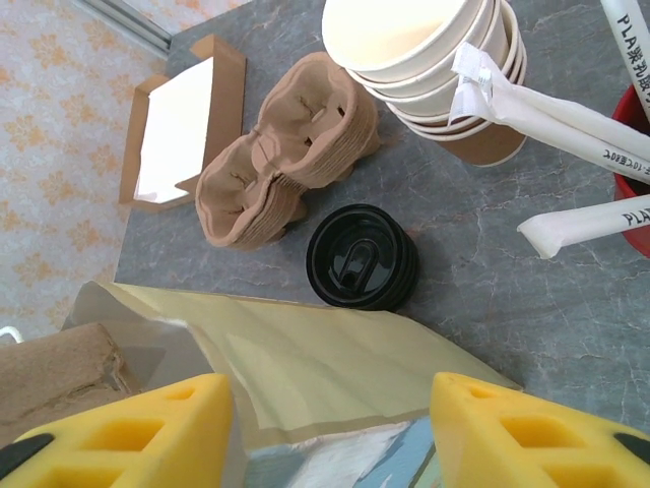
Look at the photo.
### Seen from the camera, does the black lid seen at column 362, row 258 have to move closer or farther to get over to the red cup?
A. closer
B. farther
A.

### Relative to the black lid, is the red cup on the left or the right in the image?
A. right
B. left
A.

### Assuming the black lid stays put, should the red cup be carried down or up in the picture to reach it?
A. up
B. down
B.

